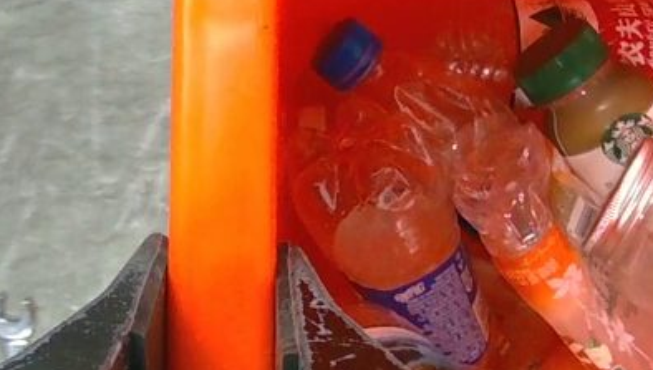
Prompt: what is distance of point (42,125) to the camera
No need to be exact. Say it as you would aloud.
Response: five hundred millimetres

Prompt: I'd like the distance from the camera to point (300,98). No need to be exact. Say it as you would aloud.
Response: three hundred twenty-two millimetres

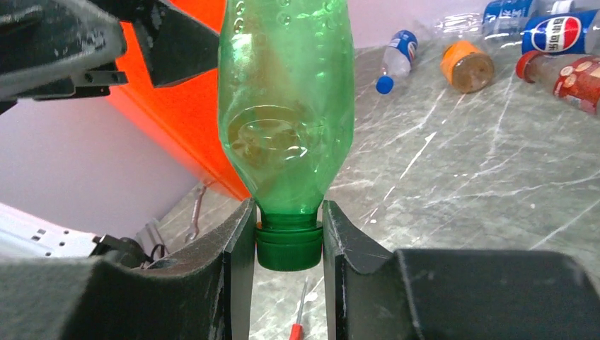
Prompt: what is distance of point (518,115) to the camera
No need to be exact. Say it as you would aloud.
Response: four hundred eleven millimetres

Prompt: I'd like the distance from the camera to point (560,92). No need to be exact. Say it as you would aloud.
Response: three hundred sixty-four millimetres

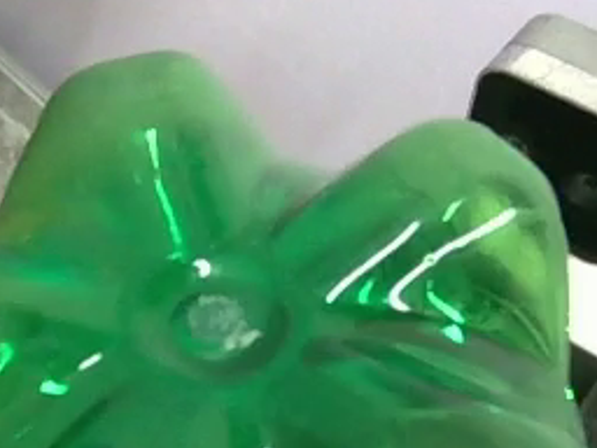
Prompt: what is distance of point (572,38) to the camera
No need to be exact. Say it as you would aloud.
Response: two hundred thirty-one millimetres

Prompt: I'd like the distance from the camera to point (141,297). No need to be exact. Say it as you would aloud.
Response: ninety-two millimetres

